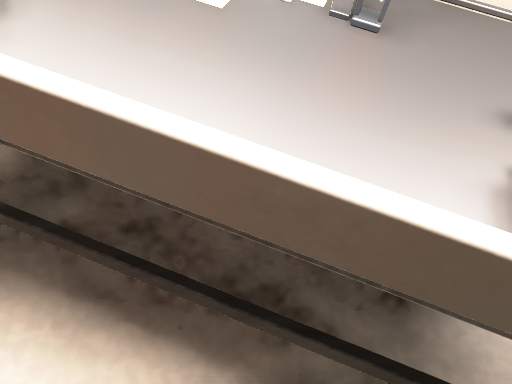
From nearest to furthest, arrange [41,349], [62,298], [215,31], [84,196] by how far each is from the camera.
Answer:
[215,31] < [41,349] < [62,298] < [84,196]

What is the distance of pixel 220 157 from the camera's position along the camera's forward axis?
571mm

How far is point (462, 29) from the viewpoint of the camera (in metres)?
1.400

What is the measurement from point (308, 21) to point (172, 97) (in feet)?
2.016

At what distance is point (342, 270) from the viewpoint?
29.05 inches

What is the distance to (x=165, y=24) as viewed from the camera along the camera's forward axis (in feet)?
3.688

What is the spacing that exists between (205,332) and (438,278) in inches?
37.33

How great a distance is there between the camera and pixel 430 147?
0.932m

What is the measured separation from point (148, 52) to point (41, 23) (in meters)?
0.305

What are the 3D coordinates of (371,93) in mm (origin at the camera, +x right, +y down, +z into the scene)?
(315, -269, 1046)

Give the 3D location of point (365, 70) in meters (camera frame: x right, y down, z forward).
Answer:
(0.319, -0.354, 1.119)

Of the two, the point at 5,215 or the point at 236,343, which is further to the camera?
the point at 236,343

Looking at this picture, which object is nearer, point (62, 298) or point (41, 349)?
point (41, 349)

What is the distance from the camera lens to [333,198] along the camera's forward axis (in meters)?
0.551

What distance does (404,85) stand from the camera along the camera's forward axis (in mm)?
1097

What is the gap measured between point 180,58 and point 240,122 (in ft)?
0.944

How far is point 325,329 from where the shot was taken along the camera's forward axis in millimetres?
1413

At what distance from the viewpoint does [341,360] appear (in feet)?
3.616

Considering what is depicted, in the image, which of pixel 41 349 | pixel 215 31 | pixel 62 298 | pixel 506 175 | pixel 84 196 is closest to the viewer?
pixel 506 175

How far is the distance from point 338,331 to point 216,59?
1.036 metres

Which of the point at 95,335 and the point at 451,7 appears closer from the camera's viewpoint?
the point at 95,335

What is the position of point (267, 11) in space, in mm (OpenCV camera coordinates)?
(38, -598, 1271)

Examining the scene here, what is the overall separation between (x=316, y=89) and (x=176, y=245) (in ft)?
2.842
